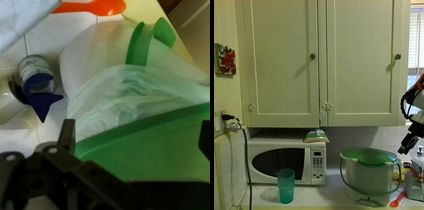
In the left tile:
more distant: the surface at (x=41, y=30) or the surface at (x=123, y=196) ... The surface at (x=41, y=30)
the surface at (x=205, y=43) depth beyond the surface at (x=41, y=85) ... 0.885 meters
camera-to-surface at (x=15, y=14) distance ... 0.139 meters
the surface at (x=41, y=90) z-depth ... 0.334 meters
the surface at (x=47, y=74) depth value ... 0.314 meters
